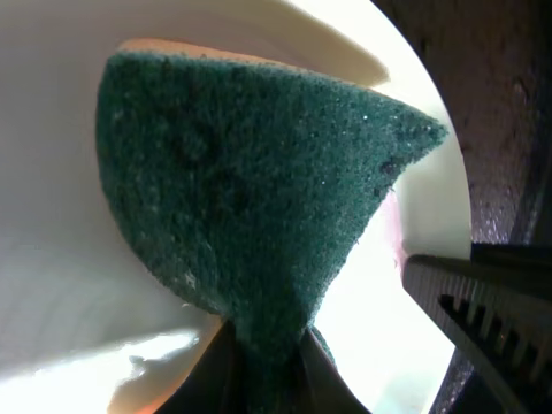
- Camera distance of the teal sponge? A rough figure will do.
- Roughly 80 mm.
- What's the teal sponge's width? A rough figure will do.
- Around 67 mm, I'd say.
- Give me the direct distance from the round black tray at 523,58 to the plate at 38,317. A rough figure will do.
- Straight line: 179 mm.
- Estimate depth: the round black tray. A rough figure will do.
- The camera is 139 mm from the round black tray.
